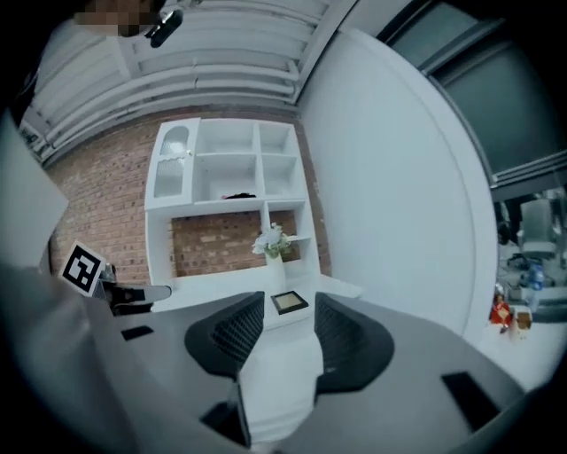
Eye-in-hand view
far object the point at (236, 180) vs the point at (304, 120): the point at (304, 120)
far object the point at (320, 150) vs the point at (299, 122): the point at (299, 122)
far object the point at (210, 238) vs the point at (310, 159): the point at (310, 159)
depth to the point at (217, 277): 82.7 cm
est. distance the point at (304, 120) to the point at (236, 180): 110.3 cm
